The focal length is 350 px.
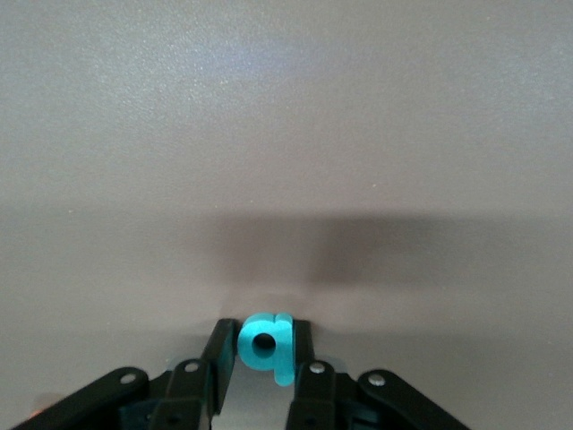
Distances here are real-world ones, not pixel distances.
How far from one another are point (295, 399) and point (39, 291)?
0.429ft

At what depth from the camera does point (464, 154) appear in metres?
0.14

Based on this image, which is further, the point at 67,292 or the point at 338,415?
the point at 67,292

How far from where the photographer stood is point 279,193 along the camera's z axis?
148mm

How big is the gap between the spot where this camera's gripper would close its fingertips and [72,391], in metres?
0.10

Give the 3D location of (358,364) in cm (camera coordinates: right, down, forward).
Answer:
(3.2, 6.9, 16.0)

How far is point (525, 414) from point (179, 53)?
0.739 ft

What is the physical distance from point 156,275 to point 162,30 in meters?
0.10

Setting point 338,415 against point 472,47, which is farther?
point 472,47

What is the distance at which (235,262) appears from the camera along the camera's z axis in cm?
15.3

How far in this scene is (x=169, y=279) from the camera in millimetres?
155

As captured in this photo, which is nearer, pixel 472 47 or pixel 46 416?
pixel 46 416

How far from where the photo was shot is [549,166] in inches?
5.70

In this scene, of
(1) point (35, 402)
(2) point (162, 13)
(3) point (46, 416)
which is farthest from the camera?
(1) point (35, 402)

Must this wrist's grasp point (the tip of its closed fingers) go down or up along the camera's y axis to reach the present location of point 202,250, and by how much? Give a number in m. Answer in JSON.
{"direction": "up", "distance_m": 0.045}

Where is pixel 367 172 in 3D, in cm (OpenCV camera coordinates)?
(3.3, -1.9, 14.6)

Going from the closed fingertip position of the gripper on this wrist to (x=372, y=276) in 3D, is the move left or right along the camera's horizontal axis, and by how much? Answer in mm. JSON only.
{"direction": "right", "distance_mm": 48}

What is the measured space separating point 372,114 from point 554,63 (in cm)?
7.5

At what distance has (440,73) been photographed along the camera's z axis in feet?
0.46

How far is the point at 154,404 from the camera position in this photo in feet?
0.35

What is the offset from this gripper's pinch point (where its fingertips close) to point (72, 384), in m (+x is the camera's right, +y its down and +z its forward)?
(-0.093, 0.021, 0.000)

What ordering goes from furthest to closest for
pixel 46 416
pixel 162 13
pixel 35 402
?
pixel 35 402
pixel 162 13
pixel 46 416

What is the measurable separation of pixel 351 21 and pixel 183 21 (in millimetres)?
67

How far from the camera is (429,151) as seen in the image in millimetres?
144

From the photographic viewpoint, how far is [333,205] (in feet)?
0.49

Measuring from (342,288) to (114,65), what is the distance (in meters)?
0.13

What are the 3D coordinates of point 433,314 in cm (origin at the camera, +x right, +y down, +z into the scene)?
(6.6, 4.5, 15.6)
